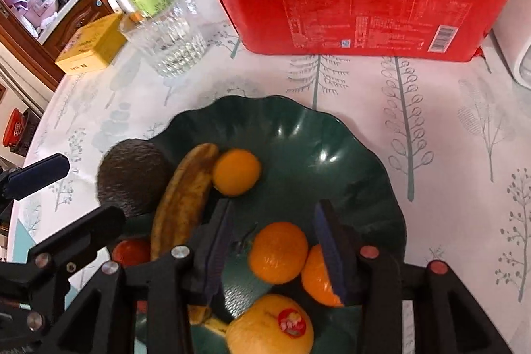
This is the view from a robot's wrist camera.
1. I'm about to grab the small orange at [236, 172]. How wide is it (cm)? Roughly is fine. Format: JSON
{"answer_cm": 3}
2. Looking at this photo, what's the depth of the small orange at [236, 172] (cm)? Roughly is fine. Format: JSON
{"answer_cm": 17}
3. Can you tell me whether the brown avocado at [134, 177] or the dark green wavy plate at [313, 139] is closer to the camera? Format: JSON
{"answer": "brown avocado"}
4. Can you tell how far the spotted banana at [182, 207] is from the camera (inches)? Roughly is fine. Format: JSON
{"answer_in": 6}
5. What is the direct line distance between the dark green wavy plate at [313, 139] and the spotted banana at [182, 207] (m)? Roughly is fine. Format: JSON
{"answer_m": 0.11}
